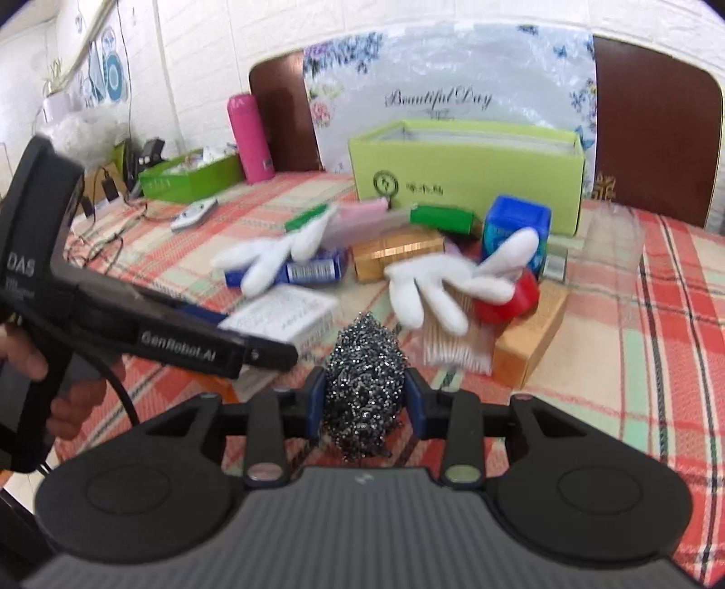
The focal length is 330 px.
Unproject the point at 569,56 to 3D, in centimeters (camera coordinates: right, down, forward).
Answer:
(27.6, -31.7, 30.2)

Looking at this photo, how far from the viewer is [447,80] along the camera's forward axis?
417 mm

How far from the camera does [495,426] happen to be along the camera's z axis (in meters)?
0.085

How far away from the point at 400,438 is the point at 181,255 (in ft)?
1.263

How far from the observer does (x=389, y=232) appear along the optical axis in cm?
31.5

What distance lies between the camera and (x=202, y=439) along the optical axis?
6.4cm

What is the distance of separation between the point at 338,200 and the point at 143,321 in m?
0.387

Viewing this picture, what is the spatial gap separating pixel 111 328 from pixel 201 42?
866 mm

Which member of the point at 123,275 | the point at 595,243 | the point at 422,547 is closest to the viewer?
the point at 422,547

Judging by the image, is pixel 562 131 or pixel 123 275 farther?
pixel 123 275

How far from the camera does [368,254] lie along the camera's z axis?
292 millimetres

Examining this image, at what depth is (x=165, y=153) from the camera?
0.921m

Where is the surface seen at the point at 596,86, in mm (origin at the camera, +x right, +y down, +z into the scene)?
(313, -278, 306)

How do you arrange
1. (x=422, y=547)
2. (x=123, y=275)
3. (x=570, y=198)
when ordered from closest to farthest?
(x=422, y=547), (x=570, y=198), (x=123, y=275)

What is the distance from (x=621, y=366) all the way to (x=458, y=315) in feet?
0.436

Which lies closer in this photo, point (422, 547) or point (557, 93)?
point (422, 547)

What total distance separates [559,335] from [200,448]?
24.0 centimetres

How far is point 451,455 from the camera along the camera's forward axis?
0.063 m

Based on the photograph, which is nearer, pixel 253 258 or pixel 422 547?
pixel 422 547

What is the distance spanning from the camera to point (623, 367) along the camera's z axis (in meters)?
0.182

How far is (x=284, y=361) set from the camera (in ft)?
0.630

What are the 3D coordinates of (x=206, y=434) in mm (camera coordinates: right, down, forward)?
(-36, 33, 67)

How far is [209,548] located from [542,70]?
527mm
